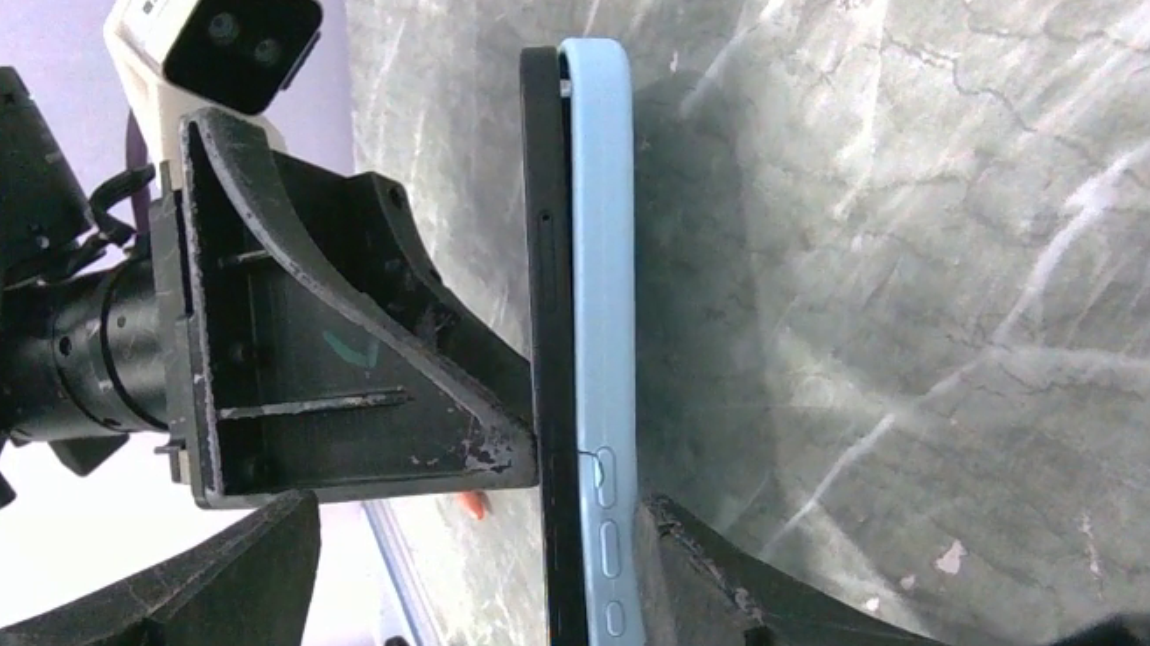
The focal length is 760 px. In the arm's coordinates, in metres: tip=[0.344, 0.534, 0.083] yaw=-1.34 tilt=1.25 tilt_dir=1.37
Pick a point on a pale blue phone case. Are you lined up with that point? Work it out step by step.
Pale blue phone case: pixel (608, 344)
Spot straight below the gripper: (735, 452)
Offset right in the image: about -0.002 m
Offset up in the image: about 0.029 m
Image right, in the arm's axes = (cos(yaw), sin(yaw)) = (cos(-1.34), sin(-1.34)) = (0.229, -0.973)
Image up, in the arm's axes = (-sin(yaw), cos(yaw)) = (0.973, 0.229)
Move = offset right * image right + offset up * image up = -0.002 * (0.229, -0.973) + 0.029 * (0.973, 0.229) = (0.028, 0.009) m
Target = tip + move = (0.344, 0.534) + (0.028, 0.009) = (0.372, 0.543) m
Length of the move = sqrt(0.028^2 + 0.009^2) = 0.029 m
Lined up (within 0.02 m)? 0.029 >= 0.02, so no
